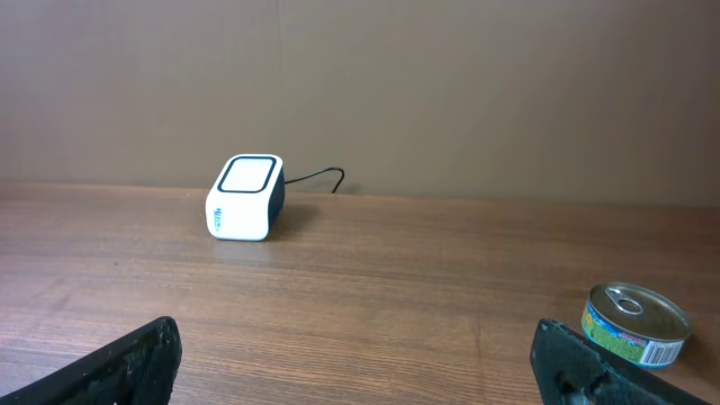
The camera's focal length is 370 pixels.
The forward distance from the fingertips along the tool axis to the can is 0.16 m.
The sideways correction needed to align the end effector with the can is 0.23 m to the right.
